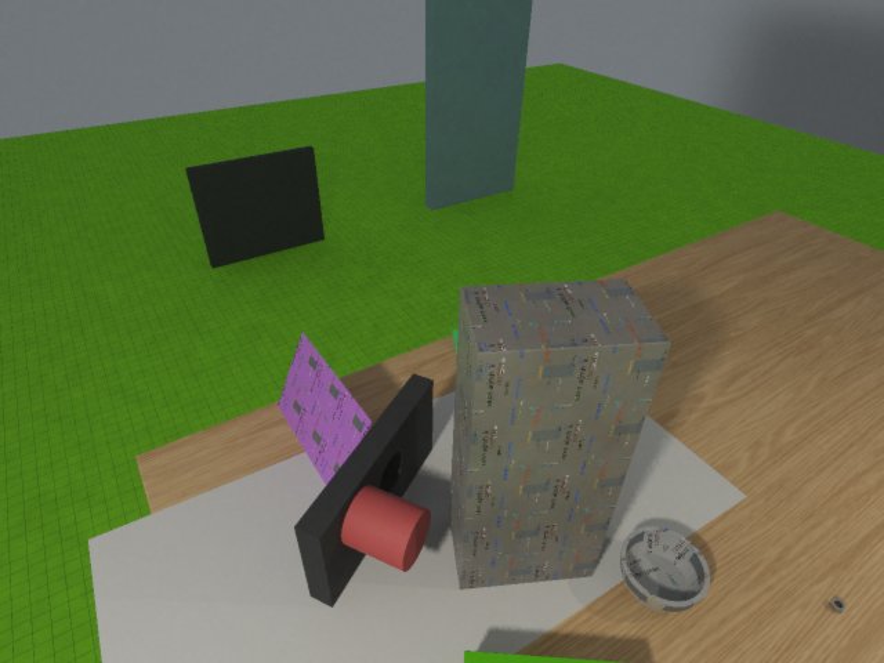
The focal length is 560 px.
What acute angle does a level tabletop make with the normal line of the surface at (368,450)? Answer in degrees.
about 90°
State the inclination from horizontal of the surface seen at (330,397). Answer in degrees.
about 64°
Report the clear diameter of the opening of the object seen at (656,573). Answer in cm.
about 6 centimetres
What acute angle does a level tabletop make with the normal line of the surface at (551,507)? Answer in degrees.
about 0°
